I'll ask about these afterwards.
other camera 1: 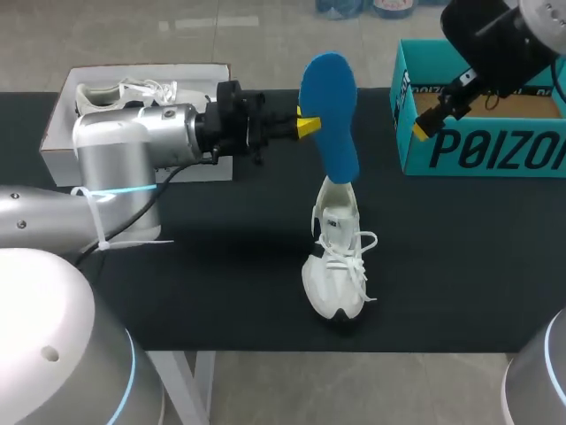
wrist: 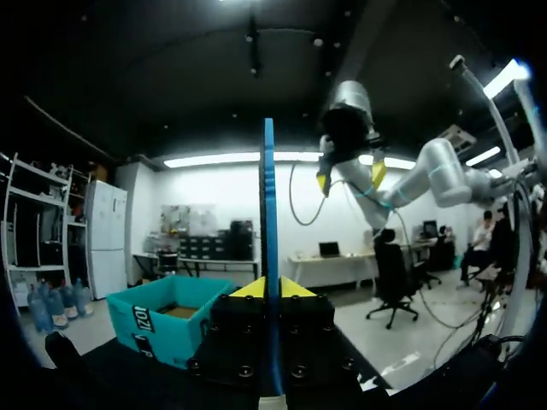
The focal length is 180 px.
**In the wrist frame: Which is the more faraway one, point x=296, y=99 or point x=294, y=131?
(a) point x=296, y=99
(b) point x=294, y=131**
b

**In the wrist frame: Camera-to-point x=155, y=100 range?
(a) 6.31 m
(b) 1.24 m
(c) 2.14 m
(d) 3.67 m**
c

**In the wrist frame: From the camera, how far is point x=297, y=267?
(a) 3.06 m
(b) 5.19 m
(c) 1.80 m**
a

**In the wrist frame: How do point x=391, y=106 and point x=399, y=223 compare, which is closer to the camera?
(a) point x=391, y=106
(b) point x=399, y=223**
a

